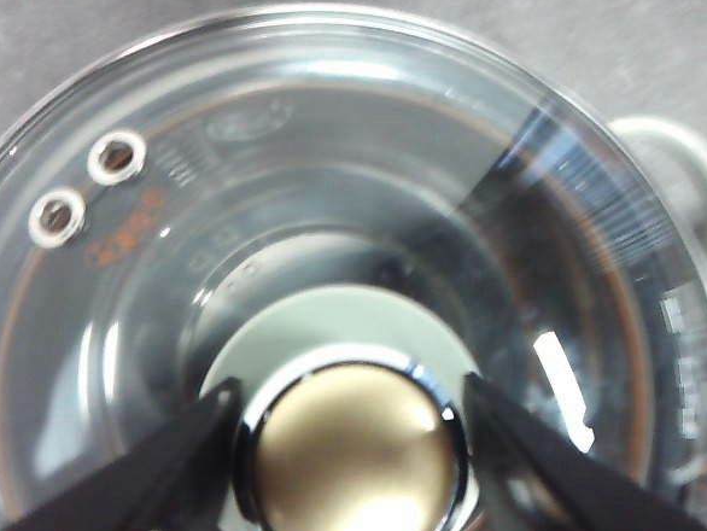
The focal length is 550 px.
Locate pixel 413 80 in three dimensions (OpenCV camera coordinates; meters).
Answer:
(0.020, -0.062, 0.182)

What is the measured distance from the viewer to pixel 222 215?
209mm

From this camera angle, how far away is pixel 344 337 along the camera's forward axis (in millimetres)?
116

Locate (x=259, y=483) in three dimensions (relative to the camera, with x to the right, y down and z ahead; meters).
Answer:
(-0.018, 0.042, 0.106)

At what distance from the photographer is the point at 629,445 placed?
18.5 centimetres

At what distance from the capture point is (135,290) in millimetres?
199

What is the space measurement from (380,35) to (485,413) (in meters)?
0.122

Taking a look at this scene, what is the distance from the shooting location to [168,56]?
0.161m

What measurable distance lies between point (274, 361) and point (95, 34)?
0.869ft

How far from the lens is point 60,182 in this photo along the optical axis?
15.8 centimetres

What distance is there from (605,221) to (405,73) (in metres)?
0.084

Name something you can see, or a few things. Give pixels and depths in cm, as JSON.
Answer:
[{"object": "lid knob", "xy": [356, 450], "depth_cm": 10.8}]

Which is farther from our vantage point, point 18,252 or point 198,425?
point 18,252

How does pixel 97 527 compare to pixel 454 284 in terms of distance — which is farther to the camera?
pixel 454 284

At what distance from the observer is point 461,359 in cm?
13.6

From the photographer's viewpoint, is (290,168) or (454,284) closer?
(290,168)

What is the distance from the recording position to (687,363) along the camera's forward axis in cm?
17.3

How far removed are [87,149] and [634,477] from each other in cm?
15.4
